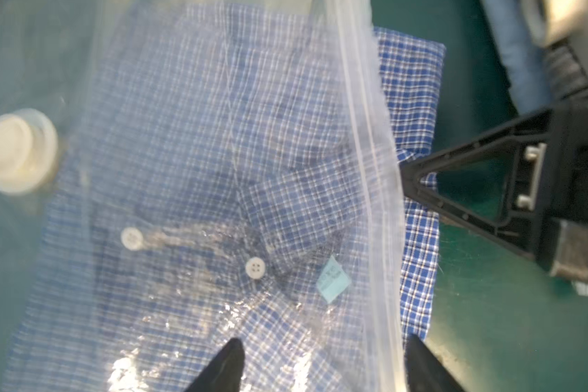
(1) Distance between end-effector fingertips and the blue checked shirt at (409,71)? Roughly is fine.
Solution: That's about 0.16 meters.
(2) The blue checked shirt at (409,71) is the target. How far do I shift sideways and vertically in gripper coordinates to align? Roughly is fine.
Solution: The gripper should go 0.06 meters right and 0.08 meters up.
